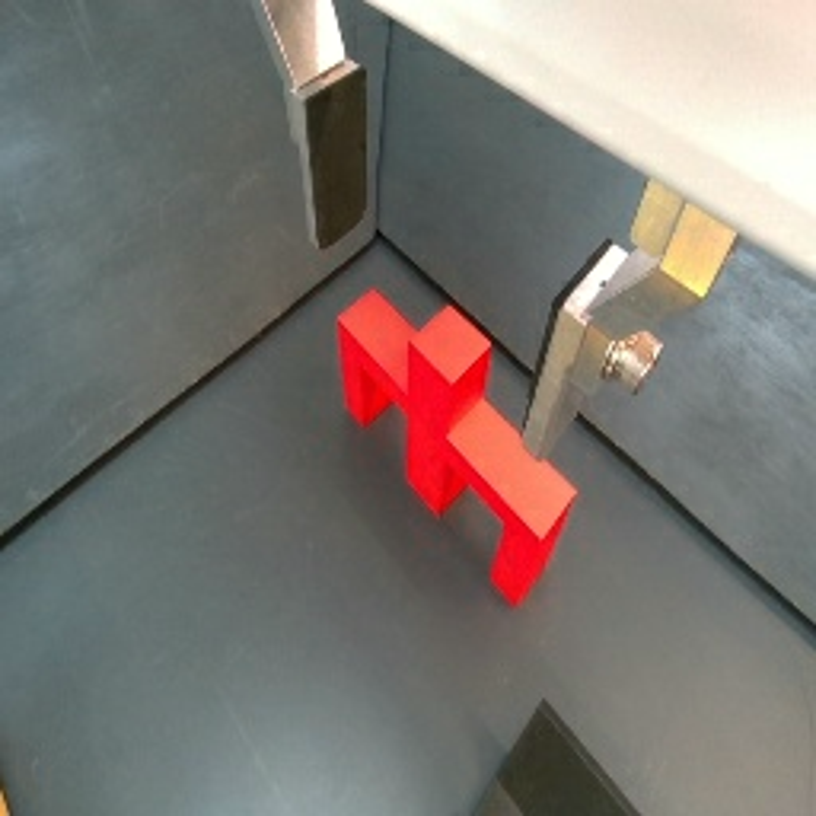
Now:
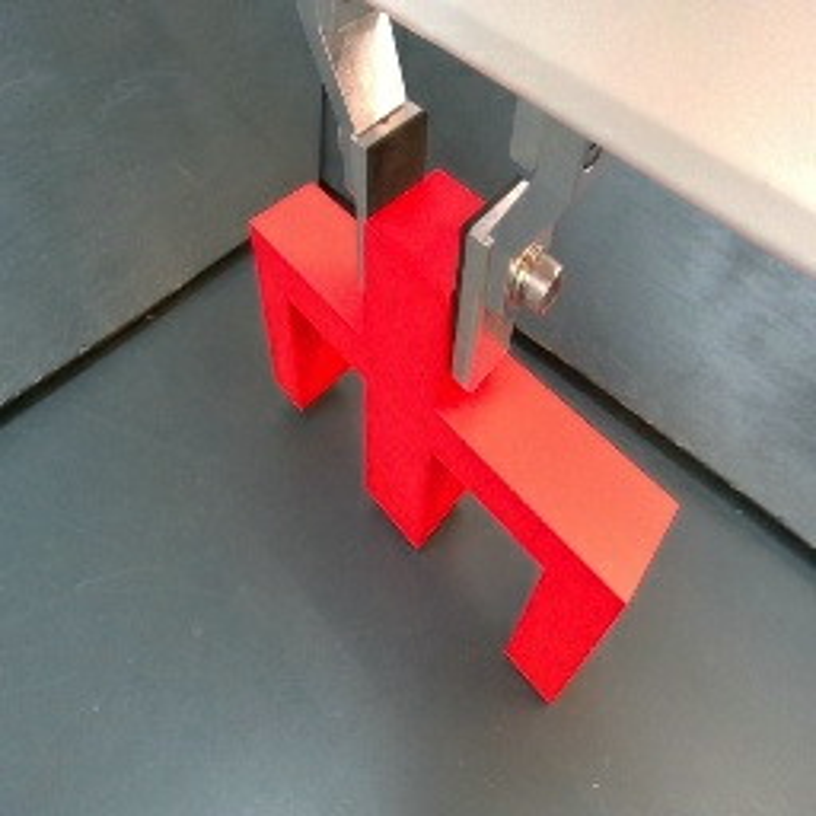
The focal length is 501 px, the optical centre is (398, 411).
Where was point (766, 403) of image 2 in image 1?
[672, 424]
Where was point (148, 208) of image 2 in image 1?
[260, 260]
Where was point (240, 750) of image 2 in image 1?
[337, 613]
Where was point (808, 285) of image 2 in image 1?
[700, 350]
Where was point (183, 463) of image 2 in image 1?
[291, 441]
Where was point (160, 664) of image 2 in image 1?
[288, 563]
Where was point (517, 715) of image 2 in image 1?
[498, 605]
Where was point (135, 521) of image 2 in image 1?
[264, 477]
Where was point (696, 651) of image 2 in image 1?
[611, 577]
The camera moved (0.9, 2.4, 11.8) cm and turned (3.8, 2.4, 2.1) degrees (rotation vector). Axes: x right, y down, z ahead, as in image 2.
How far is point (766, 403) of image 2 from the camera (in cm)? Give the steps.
In image 1: (672, 424)
Lens distortion: small
Corrected for the turn = (672, 424) rotated by (-3.8, -2.4, -2.1) degrees = (647, 447)
Disparity in x = 647 - 766 = -119 px
Pixels from centre = 647 - 398 = 249 px
Depth = (focal length × move right - pixels from centre × move ahead) / disparity = (501 × 0.9 - 249 × 11.8) / (-119) = (450.9 - 2938.2) / (-119) = -2487.3 / (-119) = 20.9 cm
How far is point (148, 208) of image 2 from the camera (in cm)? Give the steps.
In image 1: (260, 260)
Lens distortion: small, but non-square pixels can throw off triangulation
Estimated depth ≈ 26.5 cm
